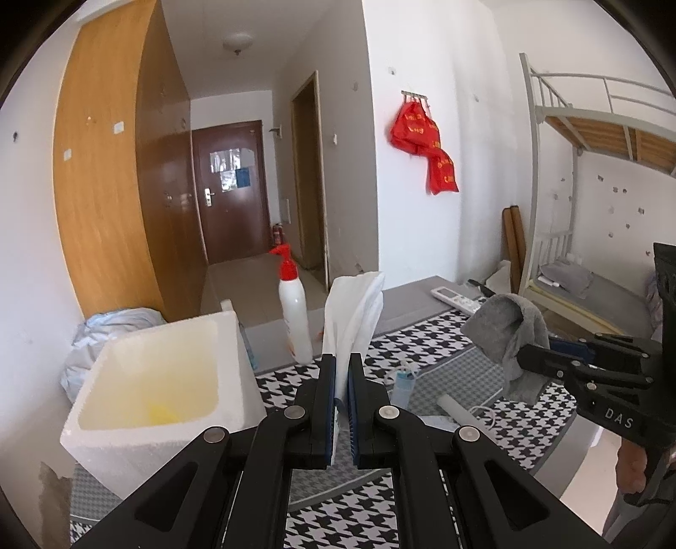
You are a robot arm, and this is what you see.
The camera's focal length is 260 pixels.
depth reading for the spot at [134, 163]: 33.5 inches
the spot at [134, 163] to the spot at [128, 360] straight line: 48.0 inches
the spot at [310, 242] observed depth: 112.7 inches
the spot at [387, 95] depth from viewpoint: 44.9 inches
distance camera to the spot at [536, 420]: 10.1 inches
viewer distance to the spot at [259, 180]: 131.8 inches
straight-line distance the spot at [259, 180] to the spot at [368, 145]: 100.7 inches
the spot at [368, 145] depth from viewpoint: 51.1 inches
